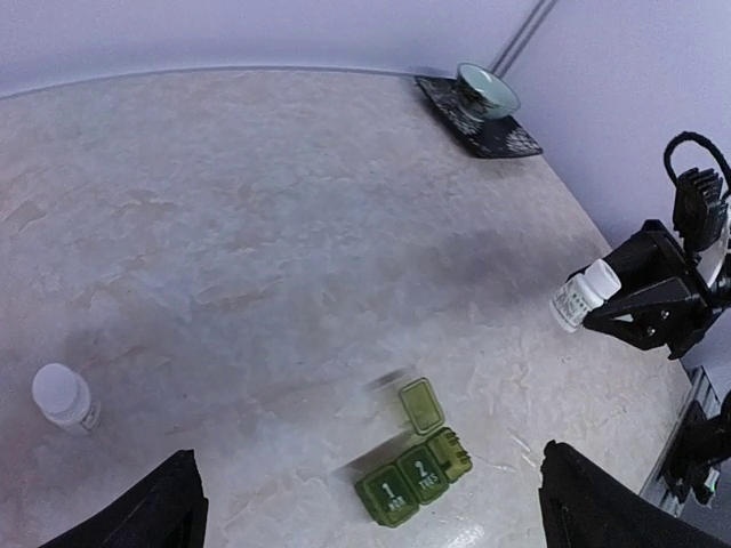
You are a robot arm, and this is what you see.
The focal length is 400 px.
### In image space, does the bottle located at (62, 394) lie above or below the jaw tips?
Above

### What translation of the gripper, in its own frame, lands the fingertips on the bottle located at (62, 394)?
Left 163 mm, down 43 mm and forward 59 mm

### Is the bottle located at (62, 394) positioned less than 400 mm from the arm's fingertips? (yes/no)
Yes

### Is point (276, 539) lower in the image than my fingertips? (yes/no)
Yes

